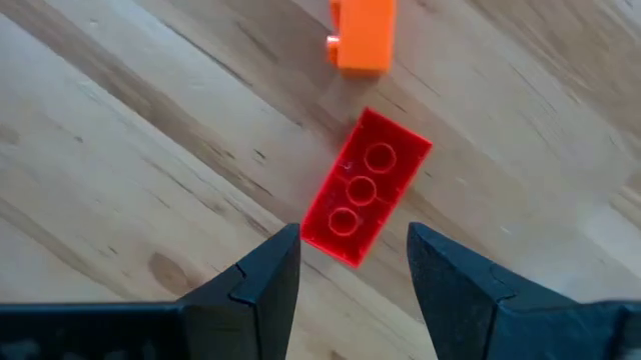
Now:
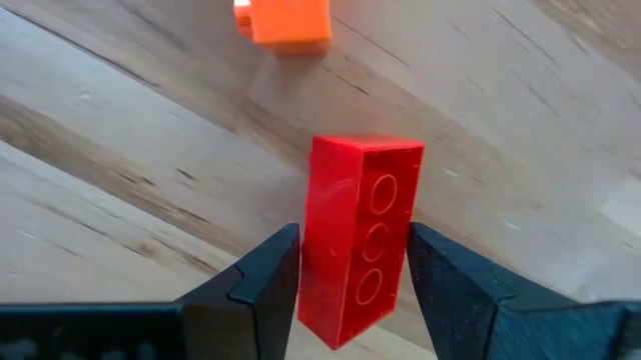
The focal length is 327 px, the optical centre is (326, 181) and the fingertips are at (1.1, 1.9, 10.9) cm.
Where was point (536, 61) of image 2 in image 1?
[537, 104]
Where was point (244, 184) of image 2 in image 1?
[302, 167]
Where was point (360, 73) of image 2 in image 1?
[401, 96]
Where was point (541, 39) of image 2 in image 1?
[543, 89]
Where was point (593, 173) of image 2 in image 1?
[577, 197]
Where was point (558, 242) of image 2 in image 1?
[543, 249]
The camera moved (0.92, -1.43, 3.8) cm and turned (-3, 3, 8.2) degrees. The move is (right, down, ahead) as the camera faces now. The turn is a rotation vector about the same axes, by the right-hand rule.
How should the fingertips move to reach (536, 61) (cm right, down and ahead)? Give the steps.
Same point in image 1: (537, 104)
Lens distortion: small
Corrected for the turn = (537, 104) rotated by (3, -3, -8.2) degrees = (503, 61)
Shift in x = 503 - 536 = -33 px
Pixels from centre = 503 - 326 = 177 px
Depth = (focal length * move right - pixels from centre * move ahead) / shift = (327 * 0.92 - 177 * 3.8) / (-33) = (300.84 - 672.6) / (-33) = -371.76 / (-33) = 11.3 cm
Right of the camera = (x - centre x) * depth / focal length = (536 - 326) * 11.3 / 327 = 7.3 cm
Down from the camera = (y - centre y) * depth / focal length = (61 - 181) * 11.3 / 327 = -4.1 cm
From the fingertips = (right, down, depth) - fingertips = (7.3, -4.1, 11.3) - (1.1, 1.9, 10.9) = (6.2, -6.0, 0.4) cm
Between the fingers? no
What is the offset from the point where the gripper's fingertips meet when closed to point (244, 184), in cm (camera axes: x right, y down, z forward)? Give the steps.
Same point in image 1: (302, 167)
Lens distortion: small
Corrected for the turn = (302, 167) rotated by (3, -3, -8.2) degrees = (282, 155)
Shift in x = 282 - 244 = 38 px
Pixels from centre = 282 - 326 = -44 px
Depth = (focal length * move right - pixels from centre * move ahead) / shift = (327 * 0.92 - (-44) * 3.8) / 38 = (300.84 - (-167.2)) / 38 = 468.04 / 38 = 12.3 cm
Right of the camera = (x - centre x) * depth / focal length = (244 - 326) * 12.3 / 327 = -3.1 cm
Down from the camera = (y - centre y) * depth / focal length = (184 - 181) * 12.3 / 327 = 0.1 cm
From the fingertips = (right, down, depth) - fingertips = (-3.1, 0.1, 12.3) - (1.1, 1.9, 10.9) = (-4.2, -1.8, 1.4) cm
Between the fingers? no
